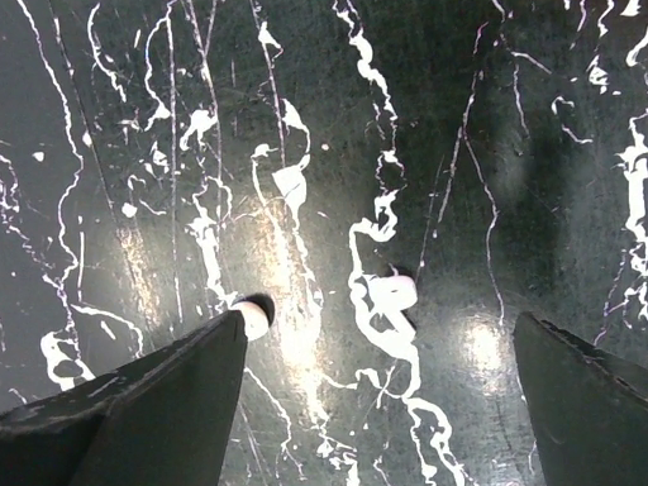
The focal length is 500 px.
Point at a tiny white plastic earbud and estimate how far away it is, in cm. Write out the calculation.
Pixel: (255, 315)
Edges: (241, 300), (262, 336)
Size in pixels = √((262 − 241)² + (336 − 300)²) = 42 px
Actual size ≈ 1.9 cm
Distance from the camera = focal length × actual size / size in pixels = 500 × 1.9 / 42 = 22.6 cm
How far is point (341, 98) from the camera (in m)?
0.208
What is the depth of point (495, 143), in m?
0.206
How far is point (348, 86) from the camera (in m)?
0.206
